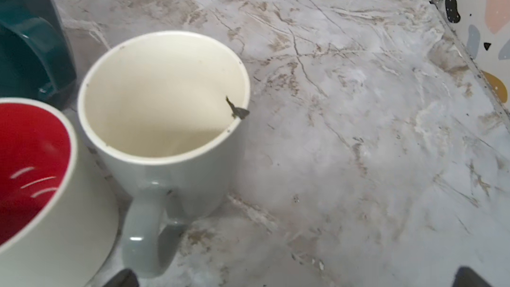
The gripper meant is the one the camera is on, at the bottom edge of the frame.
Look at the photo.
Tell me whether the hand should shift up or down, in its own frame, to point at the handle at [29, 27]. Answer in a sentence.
The gripper should go up.
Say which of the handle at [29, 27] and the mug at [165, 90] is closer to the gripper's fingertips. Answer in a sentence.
The mug, it's closer.
